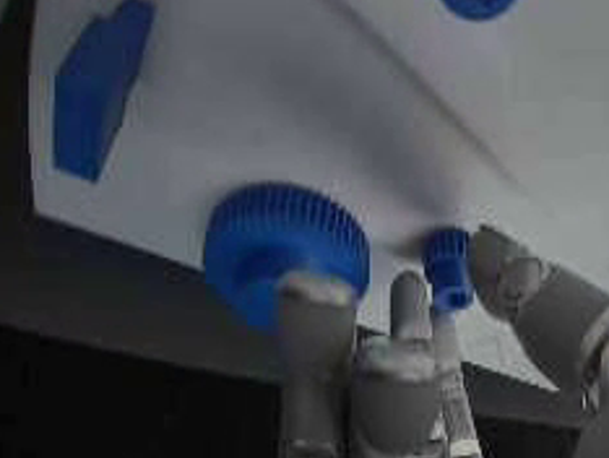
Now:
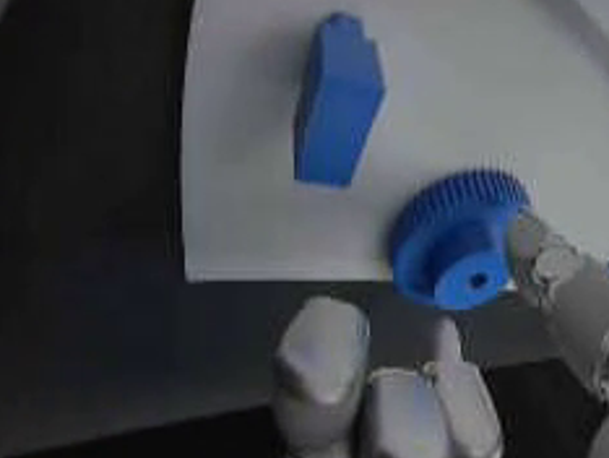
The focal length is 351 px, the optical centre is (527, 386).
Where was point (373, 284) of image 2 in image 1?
[206, 276]
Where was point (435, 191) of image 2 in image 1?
[252, 199]
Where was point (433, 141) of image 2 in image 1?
[242, 147]
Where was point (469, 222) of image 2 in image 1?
[276, 245]
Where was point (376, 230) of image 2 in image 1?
[197, 223]
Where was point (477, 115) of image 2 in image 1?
[288, 130]
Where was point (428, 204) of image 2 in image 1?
[235, 213]
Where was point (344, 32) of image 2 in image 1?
[123, 25]
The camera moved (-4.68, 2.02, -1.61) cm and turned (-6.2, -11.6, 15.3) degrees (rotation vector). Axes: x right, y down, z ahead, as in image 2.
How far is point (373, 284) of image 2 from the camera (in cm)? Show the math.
In image 1: (206, 276)
Lens distortion: too large to triangulate
Depth by eye ≈ 14.3 cm
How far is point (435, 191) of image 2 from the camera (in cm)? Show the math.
In image 1: (252, 199)
Lens distortion: too large to triangulate
Depth by eye ≈ 10.9 cm
